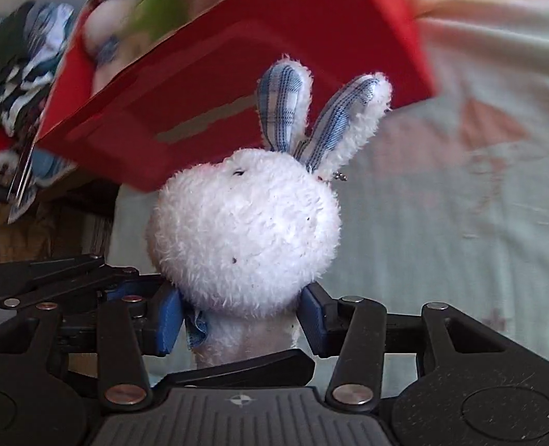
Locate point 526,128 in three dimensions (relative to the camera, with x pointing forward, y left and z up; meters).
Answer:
(0.182, -0.144, 0.049)

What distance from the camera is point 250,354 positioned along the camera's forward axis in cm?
13.3

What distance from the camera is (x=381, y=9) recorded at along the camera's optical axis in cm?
16.2

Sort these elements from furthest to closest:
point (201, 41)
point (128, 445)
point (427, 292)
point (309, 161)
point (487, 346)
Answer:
point (427, 292)
point (201, 41)
point (309, 161)
point (487, 346)
point (128, 445)

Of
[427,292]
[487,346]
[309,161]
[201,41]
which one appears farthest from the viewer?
[427,292]

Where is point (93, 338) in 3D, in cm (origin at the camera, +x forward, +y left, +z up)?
(8.1, 4.2, -2.8)

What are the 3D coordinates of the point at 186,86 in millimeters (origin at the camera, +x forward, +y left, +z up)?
(217, 52, 81)

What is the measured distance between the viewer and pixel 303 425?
54 millimetres

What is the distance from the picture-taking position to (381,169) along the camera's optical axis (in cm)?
23.6

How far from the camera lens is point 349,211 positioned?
0.243 m

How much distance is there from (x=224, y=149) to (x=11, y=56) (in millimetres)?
678

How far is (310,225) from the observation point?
0.398ft

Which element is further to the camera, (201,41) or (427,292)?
(427,292)

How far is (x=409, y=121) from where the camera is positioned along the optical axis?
0.230 metres

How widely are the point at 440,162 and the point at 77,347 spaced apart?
206 mm

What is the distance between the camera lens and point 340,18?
0.548 ft

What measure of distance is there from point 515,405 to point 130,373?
2.69 inches

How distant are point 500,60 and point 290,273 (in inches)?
7.65

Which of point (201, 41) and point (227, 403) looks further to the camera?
point (201, 41)

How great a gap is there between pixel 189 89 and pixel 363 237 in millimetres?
138

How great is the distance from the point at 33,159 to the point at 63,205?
2.078 feet

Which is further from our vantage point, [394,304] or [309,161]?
[394,304]

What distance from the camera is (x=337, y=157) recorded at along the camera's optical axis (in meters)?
0.141
